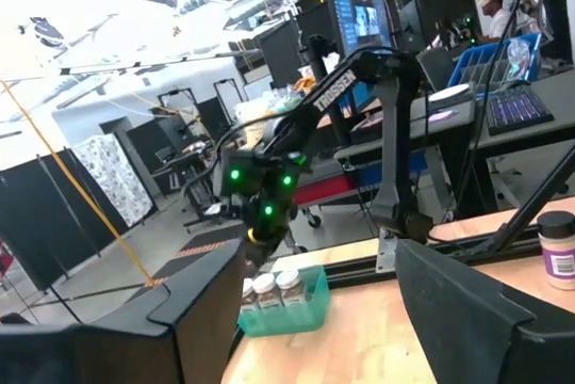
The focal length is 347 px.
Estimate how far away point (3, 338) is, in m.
0.04
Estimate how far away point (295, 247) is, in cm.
271.2
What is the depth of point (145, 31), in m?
4.79
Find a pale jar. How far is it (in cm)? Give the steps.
Position in the image: (559, 247)
Opposite edges: (555, 210), (567, 289)
Apparent size = sqrt((567 - 555)^2 + (289 - 210)^2) = 80 px
Physical size ≈ 11.8 cm
Distance from the camera = focal length * physical size / apparent size = 347 * 11.8 / 80 = 51.2 cm
